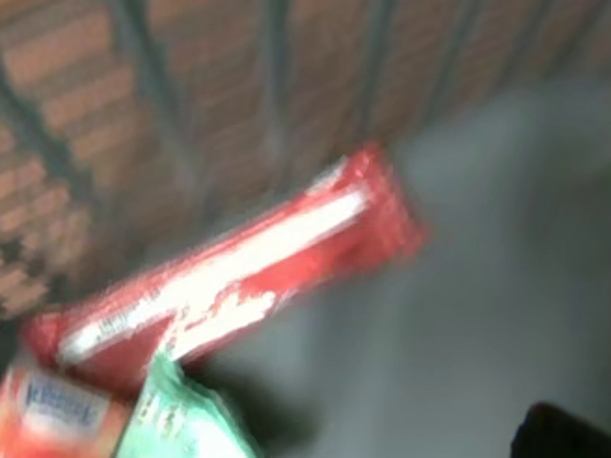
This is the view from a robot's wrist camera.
Camera distance of point <507, 382>?
=> Around 279mm.
Point <280, 291> — depth?
=> Around 279mm.
depth check: point <481, 216> vs point <153, 108>, which is farther
=> Point <481, 216>.
Estimate how far from the lens point <427, 276> is.
=> Around 287mm.
Measure point <481, 216> to point <507, 382>, straight line.
=> Around 75mm.
Compute the depth of point <27, 416> in camera coordinates.
=> Around 224mm.
How far away does point <101, 151> sit from the point where this was shot?
=> Around 181mm.
